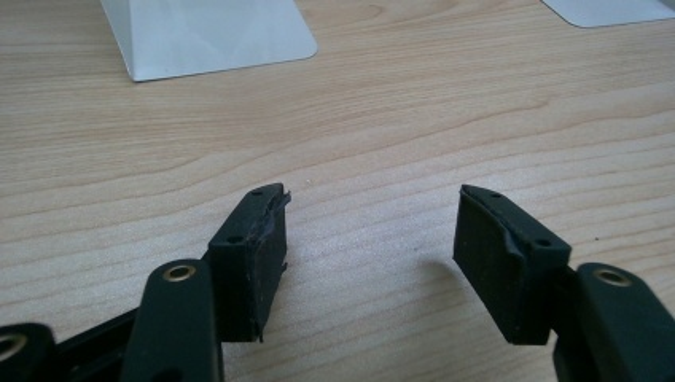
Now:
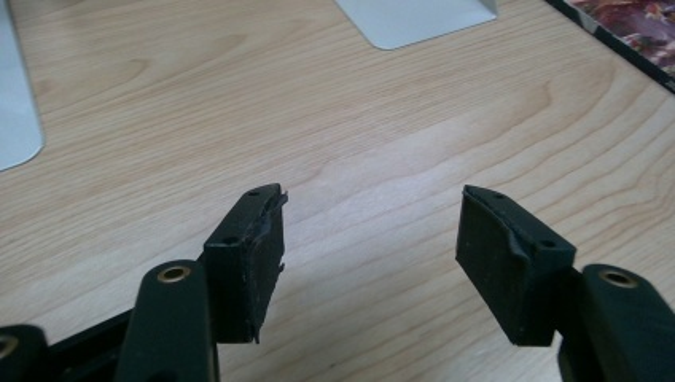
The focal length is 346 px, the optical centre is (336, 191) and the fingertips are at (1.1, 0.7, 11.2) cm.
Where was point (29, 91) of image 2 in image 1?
[300, 13]
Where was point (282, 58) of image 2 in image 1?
[492, 21]
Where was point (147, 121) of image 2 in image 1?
[393, 47]
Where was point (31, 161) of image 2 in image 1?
[311, 58]
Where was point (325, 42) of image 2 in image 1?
[526, 15]
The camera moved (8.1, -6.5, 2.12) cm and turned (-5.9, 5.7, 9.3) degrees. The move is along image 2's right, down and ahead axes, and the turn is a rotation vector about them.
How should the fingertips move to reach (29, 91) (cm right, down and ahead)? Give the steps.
Match in image 1: (300, 13)
Lens distortion: small
Without the rotation = (300, 13) rotated by (5.9, -5.7, -9.3) degrees = (228, -27)
Parallax in x = 228 − 29 = 199 px
Pixels from centre = 228 − 336 = -108 px
Depth = (focal length × move right − pixels from centre × move ahead) ÷ parallax = (346 × 8.1 − (-108) × 2.12) ÷ 199 = (2802.6 − (-228.96)) ÷ 199 = 3031.56 ÷ 199 = 15.2 cm
Right of the camera = (x − centre x) × depth ÷ focal length = (29 − 336) × 15.2 ÷ 346 = -13.5 cm
Down from the camera = (y − centre y) × depth ÷ focal length = (91 − 191) × 15.2 ÷ 346 = -4.4 cm
Offset = (right, down, depth) − fingertips = (-13.5, -4.4, 15.2) − (1.1, 0.7, 11.2) = (-14.6, -5.1, 4.0) cm
Between the fingers? no
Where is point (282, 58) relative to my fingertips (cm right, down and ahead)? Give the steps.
Match in image 1: (492, 21)
Lens distortion: small
Without the rotation = (492, 21) rotated by (5.9, -5.7, -9.3) degrees = (428, -40)
Parallax in x = 428 − 282 = 146 px
Pixels from centre = 428 − 336 = 92 px
Depth = (focal length × move right − pixels from centre × move ahead) ÷ parallax = (346 × 8.1 − 92 × 2.12) ÷ 146 = (2802.6 − 195.04) ÷ 146 = 2607.56 ÷ 146 = 17.9 cm
Right of the camera = (x − centre x) × depth ÷ focal length = (282 − 336) × 17.9 ÷ 346 = -2.8 cm
Down from the camera = (y − centre y) × depth ÷ focal length = (58 − 191) × 17.9 ÷ 346 = -6.9 cm
Offset = (right, down, depth) − fingertips = (-2.8, -6.9, 17.9) − (1.1, 0.7, 11.2) = (-3.9, -7.6, 6.7) cm
Between the fingers? no
